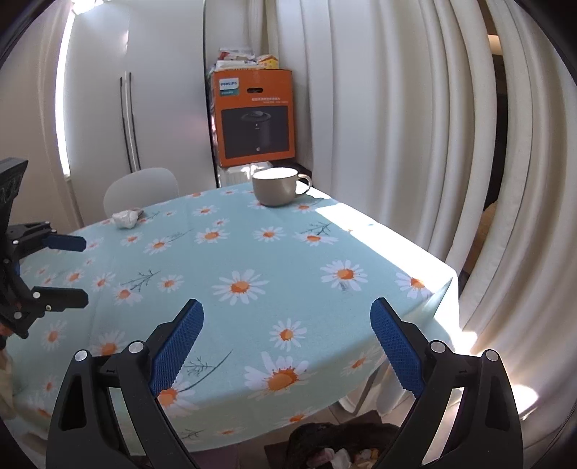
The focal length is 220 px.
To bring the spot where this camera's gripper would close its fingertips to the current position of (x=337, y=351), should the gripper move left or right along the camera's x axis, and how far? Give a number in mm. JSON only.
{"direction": "right", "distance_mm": 48}

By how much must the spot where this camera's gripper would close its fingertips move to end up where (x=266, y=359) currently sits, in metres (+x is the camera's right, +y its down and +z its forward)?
(-0.016, 0.069, 0.048)

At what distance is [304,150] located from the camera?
4.206ft

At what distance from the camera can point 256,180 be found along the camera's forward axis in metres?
0.456

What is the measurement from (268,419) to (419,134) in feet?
2.511

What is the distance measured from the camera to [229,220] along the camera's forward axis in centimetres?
43.2

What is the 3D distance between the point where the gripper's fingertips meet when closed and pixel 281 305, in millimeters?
111

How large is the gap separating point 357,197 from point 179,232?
0.728 meters

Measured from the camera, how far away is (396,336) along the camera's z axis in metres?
0.081

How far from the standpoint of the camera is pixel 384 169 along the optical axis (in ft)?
2.249

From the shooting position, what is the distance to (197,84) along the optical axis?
101.3 centimetres

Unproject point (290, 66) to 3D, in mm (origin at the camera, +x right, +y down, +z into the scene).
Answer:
(44, -1044, 1028)

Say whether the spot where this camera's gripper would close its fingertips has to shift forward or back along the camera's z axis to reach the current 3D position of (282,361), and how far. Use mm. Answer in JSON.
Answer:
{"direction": "forward", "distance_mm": 45}

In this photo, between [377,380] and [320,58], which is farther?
[320,58]

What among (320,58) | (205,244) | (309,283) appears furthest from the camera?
(320,58)

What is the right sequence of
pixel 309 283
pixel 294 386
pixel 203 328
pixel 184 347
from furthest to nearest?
pixel 309 283 → pixel 203 328 → pixel 294 386 → pixel 184 347

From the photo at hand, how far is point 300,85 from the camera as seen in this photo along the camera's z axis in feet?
3.401

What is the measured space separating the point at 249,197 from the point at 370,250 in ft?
1.137

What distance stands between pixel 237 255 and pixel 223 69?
3.450ft

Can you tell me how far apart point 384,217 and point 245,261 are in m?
0.606

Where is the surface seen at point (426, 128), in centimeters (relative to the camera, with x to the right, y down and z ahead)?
(42.2, -33.3, 49.2)

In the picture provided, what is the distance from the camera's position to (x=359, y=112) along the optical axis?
0.715 m

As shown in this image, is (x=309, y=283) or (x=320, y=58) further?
(x=320, y=58)

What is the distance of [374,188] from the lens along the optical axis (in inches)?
30.96

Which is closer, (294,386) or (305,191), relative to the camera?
(294,386)

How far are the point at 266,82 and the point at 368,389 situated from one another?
135.8 centimetres

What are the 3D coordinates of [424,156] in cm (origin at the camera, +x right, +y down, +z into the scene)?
(42.9, -25.6, 53.9)
